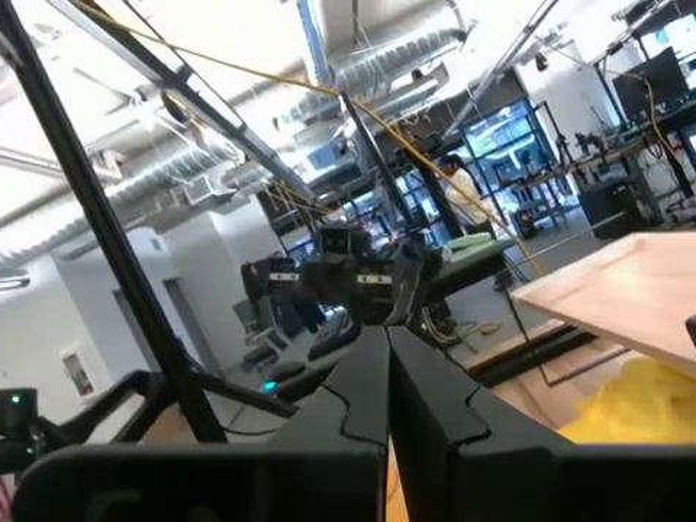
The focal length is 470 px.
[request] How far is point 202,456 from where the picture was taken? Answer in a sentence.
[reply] The z-distance from the camera to point 202,456 is 35 mm.
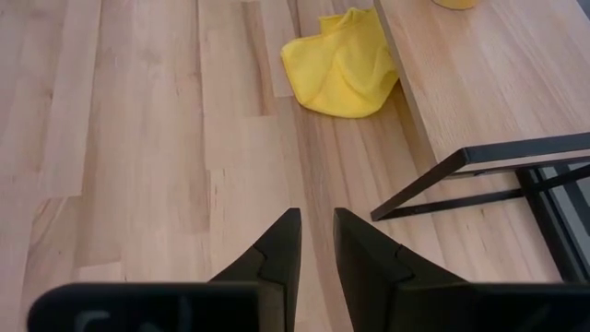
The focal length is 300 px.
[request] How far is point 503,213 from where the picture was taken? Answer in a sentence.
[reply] The z-distance from the camera to point 503,213 is 365 mm.
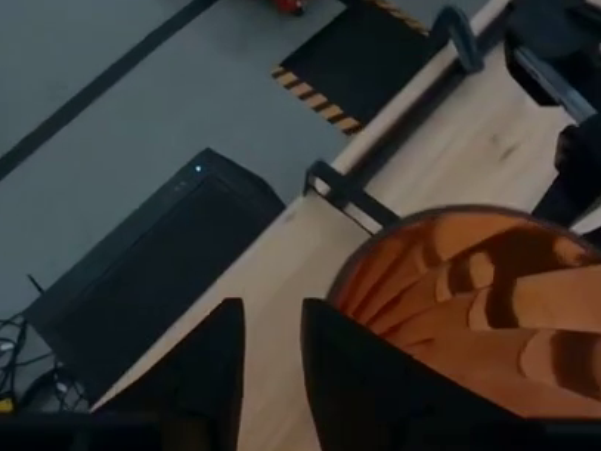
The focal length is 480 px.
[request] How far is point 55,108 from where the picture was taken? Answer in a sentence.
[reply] The z-distance from the camera to point 55,108 is 1543 mm.
